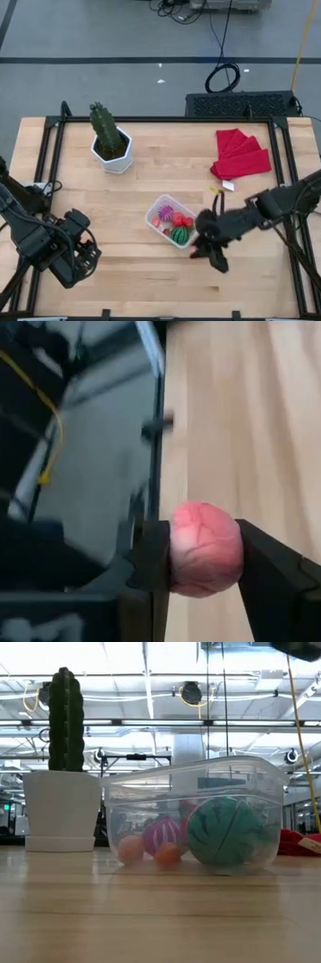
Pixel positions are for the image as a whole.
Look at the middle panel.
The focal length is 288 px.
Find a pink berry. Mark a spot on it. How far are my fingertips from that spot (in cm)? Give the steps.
Where the fingertips would meet: pixel (202, 532), depth ≈ 10.9 cm
Pink berry: pixel (204, 547), depth ≈ 8.5 cm
Ahead = object depth - fingertip depth = 8.5 - 10.9 = -2.4 cm
Right of the fingertips ≈ -0.2 cm
Down from the fingertips ≈ 0.1 cm
Straight-line distance = √(ahead² + right² + down²) = √((-2.4)² + (-0.2)² + 0.1²) = 2.4 cm
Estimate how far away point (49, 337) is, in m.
0.612
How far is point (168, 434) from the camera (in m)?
0.405
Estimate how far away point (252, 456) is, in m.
0.324
